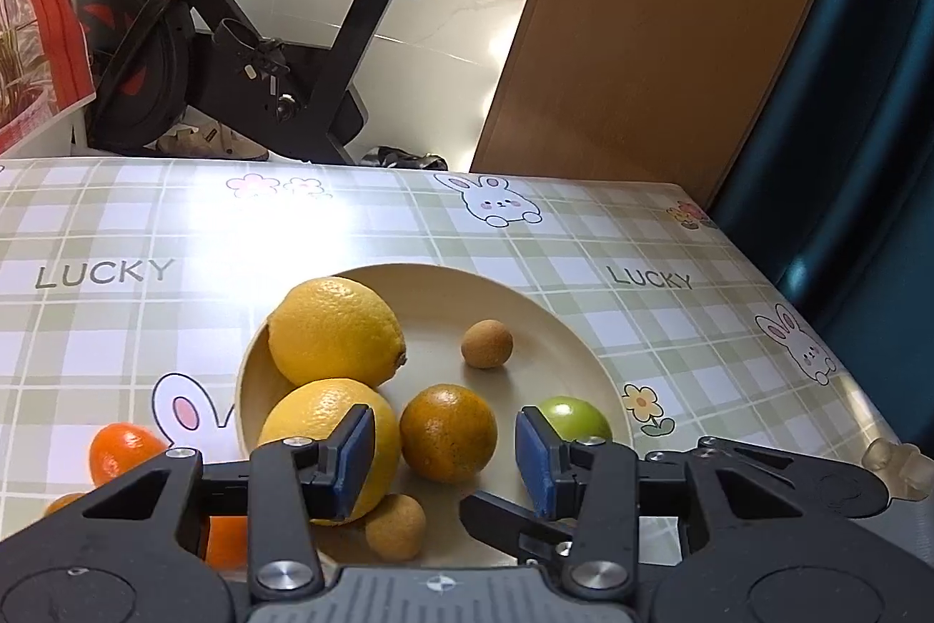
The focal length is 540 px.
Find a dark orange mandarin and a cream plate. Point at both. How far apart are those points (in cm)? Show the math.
Dark orange mandarin: at (447, 433), depth ≈ 21.2 cm
Cream plate: at (550, 357), depth ≈ 29.9 cm
Offset in the image plane ≈ 6.2 cm
Depth offset = 29.9 - 21.2 = 8.7 cm
Distance = √(offset in the image plane² + depth offset²) = √(6.2² + 8.7²) = 10.7 cm
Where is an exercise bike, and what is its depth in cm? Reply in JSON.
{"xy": [224, 45], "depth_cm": 71.7}
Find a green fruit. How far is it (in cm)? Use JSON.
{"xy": [578, 417], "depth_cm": 22.8}
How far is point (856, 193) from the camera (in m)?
0.445
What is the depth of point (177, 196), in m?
0.344
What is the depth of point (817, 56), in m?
0.451
